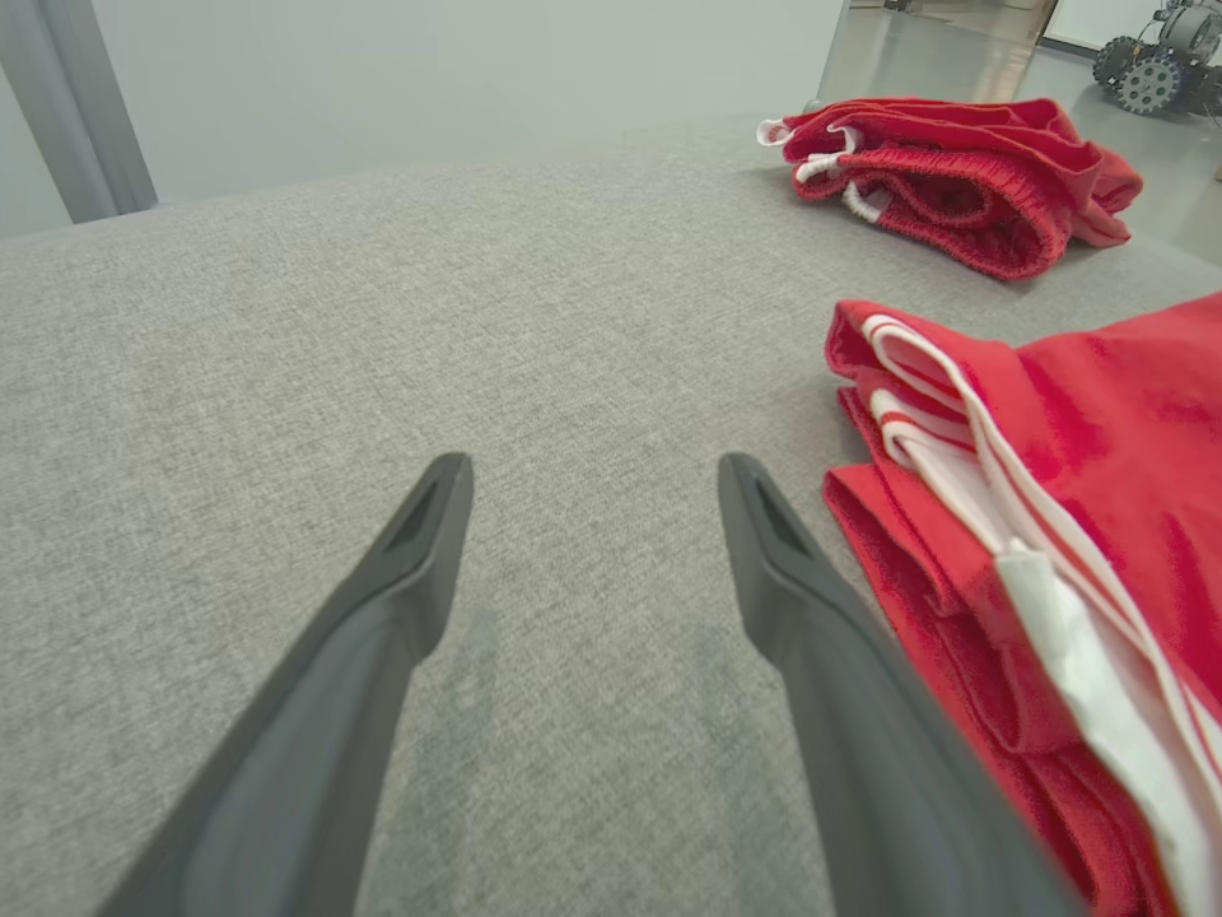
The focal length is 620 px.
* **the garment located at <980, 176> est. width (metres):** 0.065
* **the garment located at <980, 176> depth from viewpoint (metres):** 0.254
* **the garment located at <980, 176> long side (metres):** 0.166
